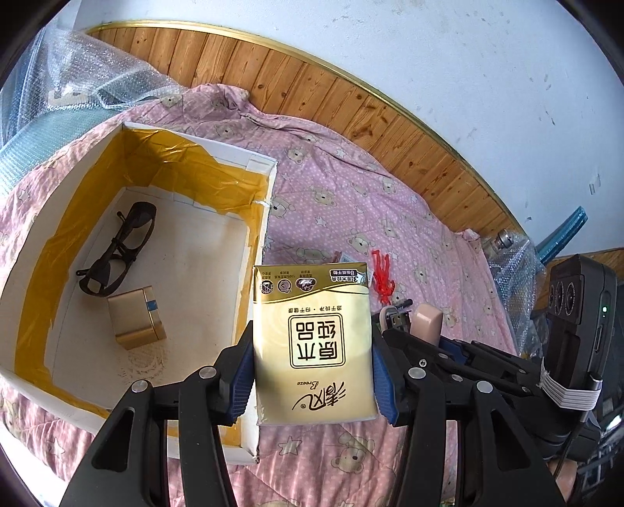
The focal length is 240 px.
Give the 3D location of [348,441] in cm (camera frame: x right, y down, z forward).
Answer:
(4.6, 22.5, 24.1)

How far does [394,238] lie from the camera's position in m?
0.534

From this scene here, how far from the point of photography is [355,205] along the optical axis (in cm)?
52.9

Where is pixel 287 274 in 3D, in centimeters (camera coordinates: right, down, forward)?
(-1.1, 0.5, 10.5)

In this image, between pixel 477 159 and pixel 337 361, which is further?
pixel 477 159

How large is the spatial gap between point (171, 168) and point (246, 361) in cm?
29.0

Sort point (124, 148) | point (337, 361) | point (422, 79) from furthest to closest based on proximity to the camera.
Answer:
point (422, 79) → point (124, 148) → point (337, 361)

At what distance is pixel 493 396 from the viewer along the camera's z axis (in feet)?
0.182

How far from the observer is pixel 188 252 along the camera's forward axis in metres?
0.283

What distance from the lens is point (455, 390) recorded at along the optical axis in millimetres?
68

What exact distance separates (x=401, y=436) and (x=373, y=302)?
227 millimetres

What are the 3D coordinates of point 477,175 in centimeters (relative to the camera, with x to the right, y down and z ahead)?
(53.1, -28.5, 59.8)

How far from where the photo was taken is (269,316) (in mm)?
100

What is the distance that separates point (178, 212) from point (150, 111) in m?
0.286

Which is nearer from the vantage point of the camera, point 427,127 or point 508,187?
point 427,127

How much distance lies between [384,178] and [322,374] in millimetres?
640

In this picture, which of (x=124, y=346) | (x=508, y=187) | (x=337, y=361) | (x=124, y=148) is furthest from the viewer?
(x=508, y=187)

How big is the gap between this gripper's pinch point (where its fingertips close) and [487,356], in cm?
13.7

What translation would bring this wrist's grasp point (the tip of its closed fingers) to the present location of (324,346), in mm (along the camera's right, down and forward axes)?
(5, -1, -36)

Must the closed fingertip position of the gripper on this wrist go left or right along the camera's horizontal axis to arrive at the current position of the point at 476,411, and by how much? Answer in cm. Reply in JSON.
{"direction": "right", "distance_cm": 5.3}

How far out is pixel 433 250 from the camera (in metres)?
0.615

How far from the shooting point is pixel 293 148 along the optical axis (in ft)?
1.655

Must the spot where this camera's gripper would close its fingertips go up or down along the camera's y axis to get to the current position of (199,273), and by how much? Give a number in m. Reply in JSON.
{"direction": "up", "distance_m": 0.024}

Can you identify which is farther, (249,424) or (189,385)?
(249,424)

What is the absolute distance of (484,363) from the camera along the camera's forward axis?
0.135 m

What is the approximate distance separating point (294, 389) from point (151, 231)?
0.911 feet

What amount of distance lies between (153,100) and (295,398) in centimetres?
63.3
